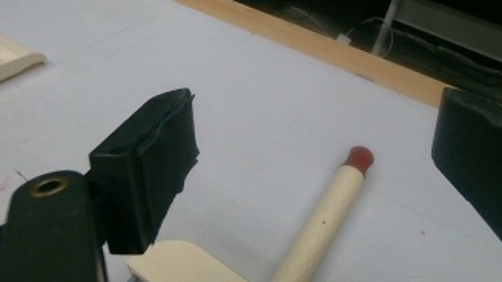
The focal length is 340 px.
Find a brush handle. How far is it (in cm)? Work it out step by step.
Pixel: (323, 215)
Opposite edges: (313, 211), (338, 225)
Apparent size = √((338 − 313)² + (225 − 211)²) = 29 px
Actual size ≈ 1.9 cm
Distance from the camera = focal length × actual size / apparent size = 340 × 1.9 / 29 = 22.3 cm
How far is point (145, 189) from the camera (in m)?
0.07
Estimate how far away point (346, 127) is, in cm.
32.8
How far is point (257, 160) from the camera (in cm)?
28.1
